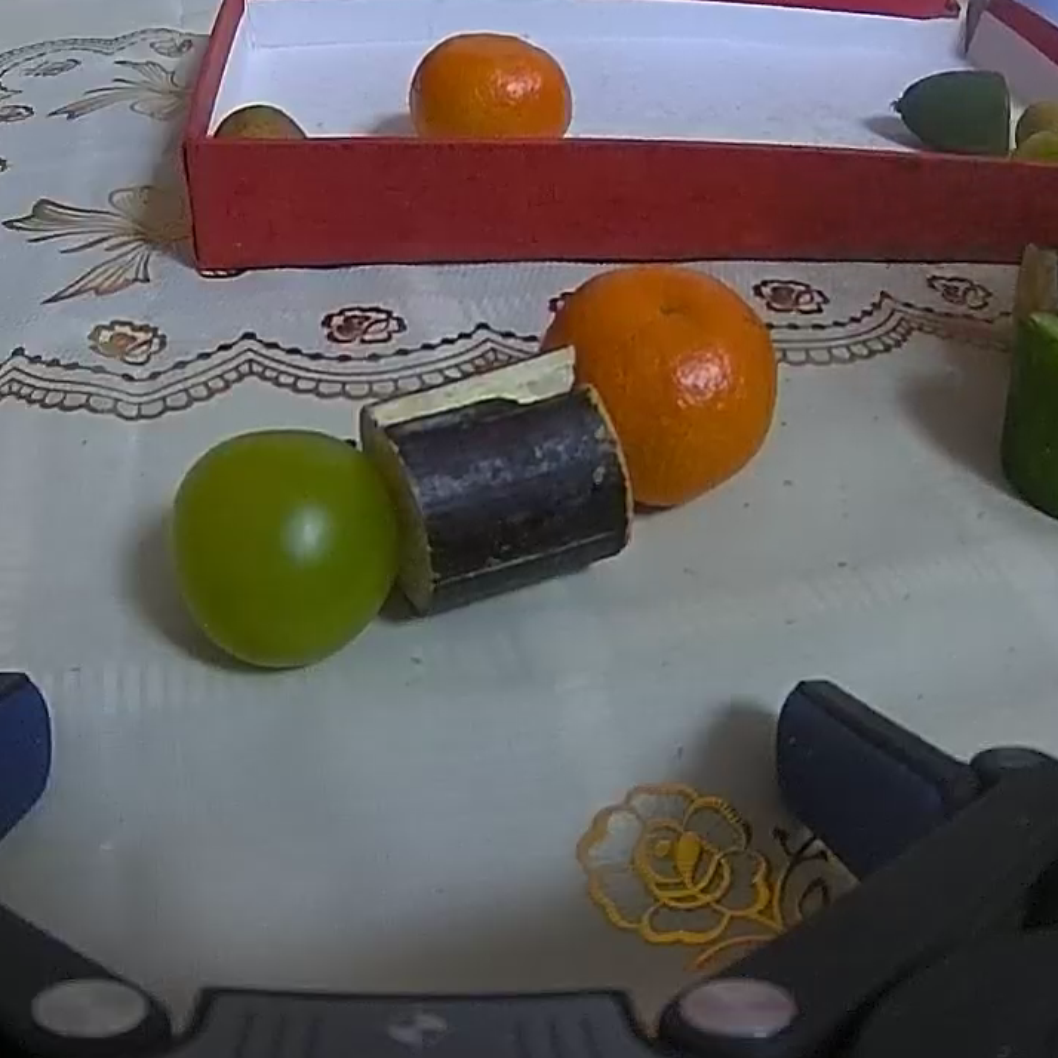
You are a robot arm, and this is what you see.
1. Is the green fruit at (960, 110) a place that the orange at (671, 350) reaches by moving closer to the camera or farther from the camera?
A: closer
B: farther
B
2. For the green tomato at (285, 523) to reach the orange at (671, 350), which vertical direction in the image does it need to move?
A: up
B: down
A
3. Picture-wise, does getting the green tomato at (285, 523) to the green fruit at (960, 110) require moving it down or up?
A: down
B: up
B
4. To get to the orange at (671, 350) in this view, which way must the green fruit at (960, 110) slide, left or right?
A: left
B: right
A
